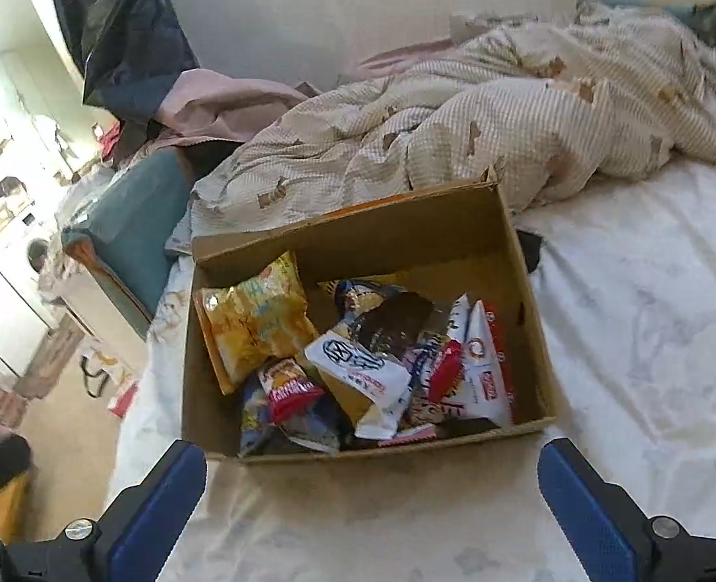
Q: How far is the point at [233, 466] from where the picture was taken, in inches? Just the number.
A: 14.4
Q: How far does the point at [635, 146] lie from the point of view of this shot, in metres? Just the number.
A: 0.433
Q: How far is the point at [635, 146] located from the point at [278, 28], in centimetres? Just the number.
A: 151.6
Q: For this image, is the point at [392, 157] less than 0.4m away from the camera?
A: No
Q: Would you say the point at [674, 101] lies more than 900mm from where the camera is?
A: No
